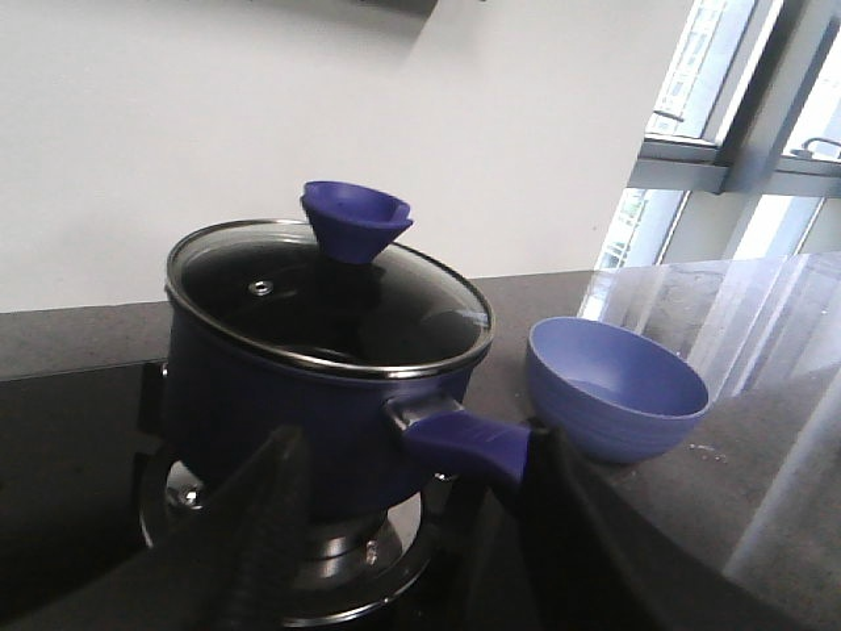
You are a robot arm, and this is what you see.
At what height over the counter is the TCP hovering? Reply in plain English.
The drop is 8.7 inches.
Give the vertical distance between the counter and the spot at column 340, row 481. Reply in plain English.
It's 3.6 inches up.
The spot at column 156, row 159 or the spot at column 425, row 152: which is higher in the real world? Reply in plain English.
It's the spot at column 425, row 152.
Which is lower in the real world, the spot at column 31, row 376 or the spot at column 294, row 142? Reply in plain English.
The spot at column 31, row 376 is lower.
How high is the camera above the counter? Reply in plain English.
It's 11.7 inches up.
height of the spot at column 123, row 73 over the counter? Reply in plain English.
Its height is 7.4 inches.
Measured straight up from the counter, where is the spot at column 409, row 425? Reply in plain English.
It's 5.2 inches up.
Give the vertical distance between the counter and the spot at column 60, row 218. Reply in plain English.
Its height is 3.0 inches.
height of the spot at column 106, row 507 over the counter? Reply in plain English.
It's 0.0 inches up.
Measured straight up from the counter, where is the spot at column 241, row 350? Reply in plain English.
It's 5.8 inches up.
